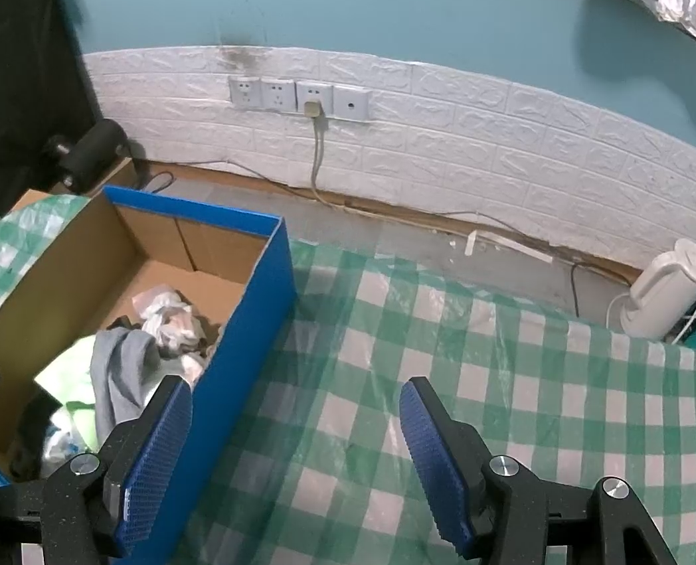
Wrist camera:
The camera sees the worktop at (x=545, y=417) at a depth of 14 inches.
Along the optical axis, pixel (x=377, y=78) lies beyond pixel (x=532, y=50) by 6 inches.
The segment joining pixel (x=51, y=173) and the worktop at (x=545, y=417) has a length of 50 inches.
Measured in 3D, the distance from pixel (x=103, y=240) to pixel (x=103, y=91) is 34 inches.
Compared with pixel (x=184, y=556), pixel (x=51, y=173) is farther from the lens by 26 inches.
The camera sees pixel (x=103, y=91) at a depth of 38 inches.
